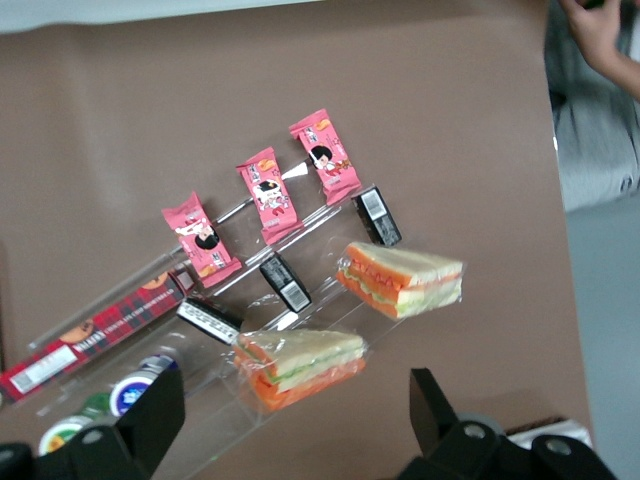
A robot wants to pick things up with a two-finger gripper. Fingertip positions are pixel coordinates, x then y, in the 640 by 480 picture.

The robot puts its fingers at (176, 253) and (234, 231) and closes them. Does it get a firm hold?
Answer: No

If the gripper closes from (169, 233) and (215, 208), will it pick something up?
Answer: Yes

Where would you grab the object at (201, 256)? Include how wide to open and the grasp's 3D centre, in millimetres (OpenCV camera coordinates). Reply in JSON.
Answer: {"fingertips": [[175, 240], [225, 228]], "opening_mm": 71, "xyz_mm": [-174, -8, 541]}

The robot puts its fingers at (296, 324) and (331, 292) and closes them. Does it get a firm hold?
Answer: No

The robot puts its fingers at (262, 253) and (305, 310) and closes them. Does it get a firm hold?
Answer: No

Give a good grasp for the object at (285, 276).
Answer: [[255, 270], [300, 266]]

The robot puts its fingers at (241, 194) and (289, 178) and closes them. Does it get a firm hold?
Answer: Yes

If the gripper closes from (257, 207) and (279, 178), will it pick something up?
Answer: No

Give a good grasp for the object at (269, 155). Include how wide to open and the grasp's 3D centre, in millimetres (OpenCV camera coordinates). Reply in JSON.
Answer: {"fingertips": [[248, 205], [292, 188]], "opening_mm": 66, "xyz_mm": [-76, -62, 550]}

